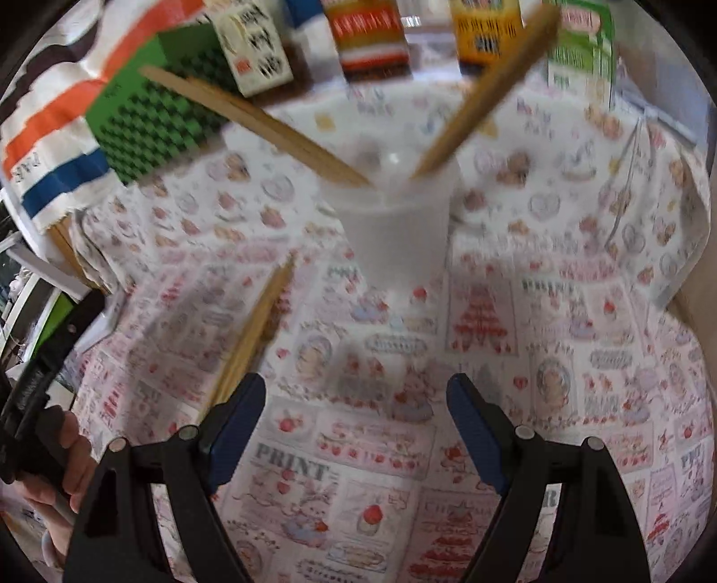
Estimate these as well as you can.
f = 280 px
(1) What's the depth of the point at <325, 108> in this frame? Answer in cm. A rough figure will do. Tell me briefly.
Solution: 18 centimetres or so.
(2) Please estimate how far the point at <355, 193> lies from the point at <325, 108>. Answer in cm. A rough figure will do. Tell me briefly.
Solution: Approximately 10 centimetres.
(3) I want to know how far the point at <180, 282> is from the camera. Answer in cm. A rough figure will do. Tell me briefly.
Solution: It's roughly 31 centimetres from the lens.
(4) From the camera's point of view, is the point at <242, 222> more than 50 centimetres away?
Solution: No
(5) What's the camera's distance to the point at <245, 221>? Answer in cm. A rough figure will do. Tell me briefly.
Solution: Depth: 30 centimetres.
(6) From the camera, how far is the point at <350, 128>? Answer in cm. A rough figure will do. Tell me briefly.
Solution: It's roughly 19 centimetres from the lens.
